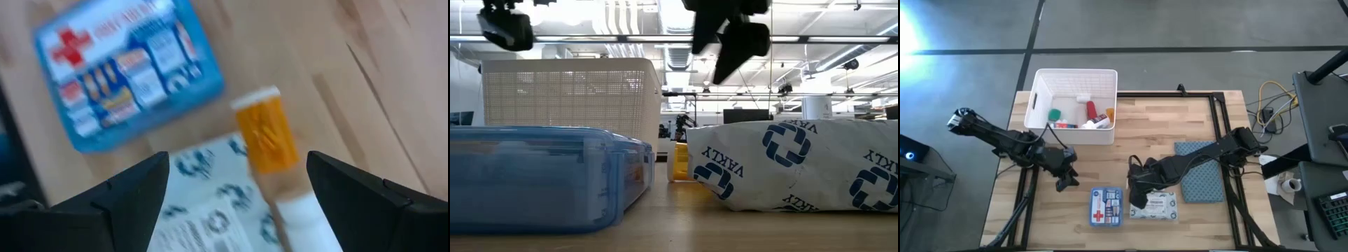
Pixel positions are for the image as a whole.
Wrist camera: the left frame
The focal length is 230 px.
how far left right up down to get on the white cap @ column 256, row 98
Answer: Right 0.7in, up 0.5in.
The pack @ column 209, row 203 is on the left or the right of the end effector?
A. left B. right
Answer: A
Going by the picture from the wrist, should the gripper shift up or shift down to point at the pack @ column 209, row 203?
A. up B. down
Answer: B
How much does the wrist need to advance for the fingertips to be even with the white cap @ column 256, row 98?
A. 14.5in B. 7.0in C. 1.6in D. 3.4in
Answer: D
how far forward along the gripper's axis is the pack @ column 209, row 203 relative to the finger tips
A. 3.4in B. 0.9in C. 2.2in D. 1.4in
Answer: C
